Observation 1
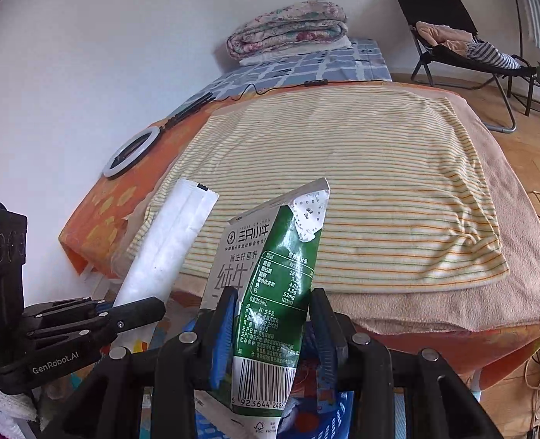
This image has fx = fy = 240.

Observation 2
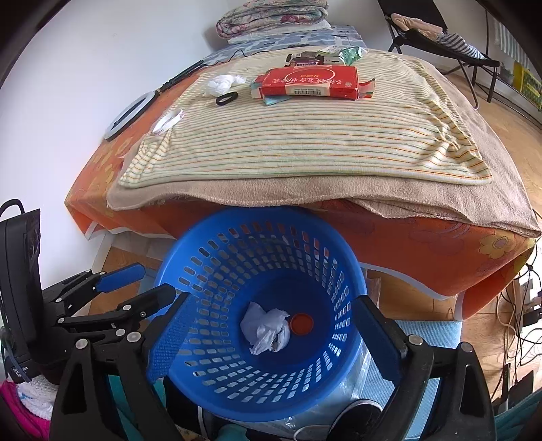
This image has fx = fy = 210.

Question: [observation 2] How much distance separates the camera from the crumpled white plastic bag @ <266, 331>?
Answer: 0.374 m.

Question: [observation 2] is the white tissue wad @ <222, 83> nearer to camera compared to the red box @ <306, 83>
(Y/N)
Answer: N

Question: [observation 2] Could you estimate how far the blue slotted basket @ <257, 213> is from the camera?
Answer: I'd say 0.258 m.

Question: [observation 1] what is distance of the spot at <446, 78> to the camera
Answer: It's roughly 1.169 m from the lens.

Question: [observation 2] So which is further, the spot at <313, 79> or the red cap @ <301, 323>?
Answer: The red cap @ <301, 323> is more distant.

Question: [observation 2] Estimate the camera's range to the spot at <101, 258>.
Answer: I'd estimate 0.669 m.

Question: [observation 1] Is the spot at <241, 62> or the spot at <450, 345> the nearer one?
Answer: The spot at <450, 345>.

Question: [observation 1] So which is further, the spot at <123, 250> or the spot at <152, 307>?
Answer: The spot at <123, 250>, I'd say.

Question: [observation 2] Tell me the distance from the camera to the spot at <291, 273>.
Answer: About 0.413 m.

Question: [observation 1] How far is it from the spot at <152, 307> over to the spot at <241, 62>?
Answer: I get 1.522 m.

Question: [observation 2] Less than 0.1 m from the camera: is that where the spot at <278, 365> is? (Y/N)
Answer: N

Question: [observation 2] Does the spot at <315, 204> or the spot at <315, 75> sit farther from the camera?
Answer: The more distant is the spot at <315, 75>.

